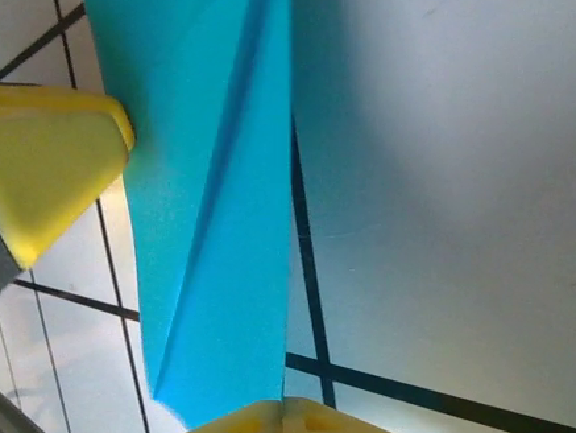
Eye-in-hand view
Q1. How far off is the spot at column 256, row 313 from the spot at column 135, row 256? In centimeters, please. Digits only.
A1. 6

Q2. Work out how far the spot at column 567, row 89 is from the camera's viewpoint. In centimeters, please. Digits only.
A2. 7

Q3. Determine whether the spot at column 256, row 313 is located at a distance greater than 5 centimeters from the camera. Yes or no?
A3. Yes.

